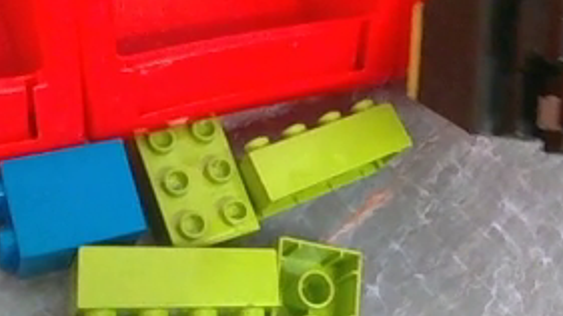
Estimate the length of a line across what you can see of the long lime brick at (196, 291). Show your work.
True size ≈ 6.4 cm
Endpoints: (73, 291), (279, 291)
Size in pixels = 279 - 73 = 206 px
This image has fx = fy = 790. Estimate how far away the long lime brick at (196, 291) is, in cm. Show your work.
Distance from the camera = focal length × true size / size in pixels = 790 × 6.4 / 206 = 24.5 cm
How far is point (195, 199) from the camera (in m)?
0.27
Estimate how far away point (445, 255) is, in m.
0.33
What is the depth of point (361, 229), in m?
0.32
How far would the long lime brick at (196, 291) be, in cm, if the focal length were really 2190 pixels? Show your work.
Distance from the camera = focal length × true size / size in pixels = 2190 × 6.4 / 206 = 68.0 cm
